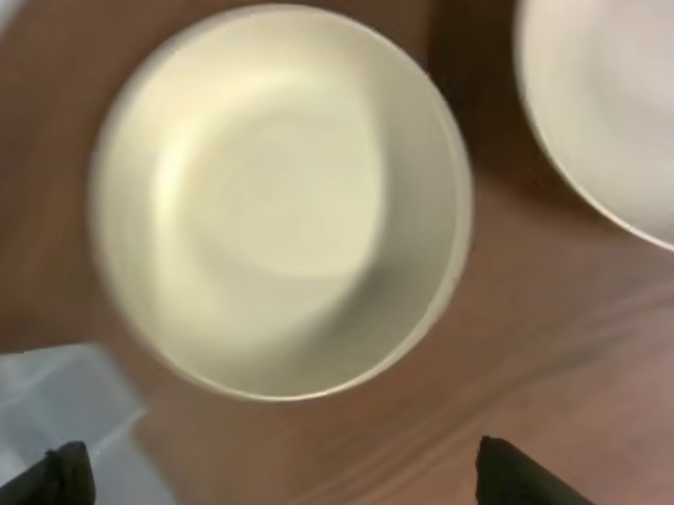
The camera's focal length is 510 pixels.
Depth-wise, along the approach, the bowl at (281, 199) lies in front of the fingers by 23.9 cm.
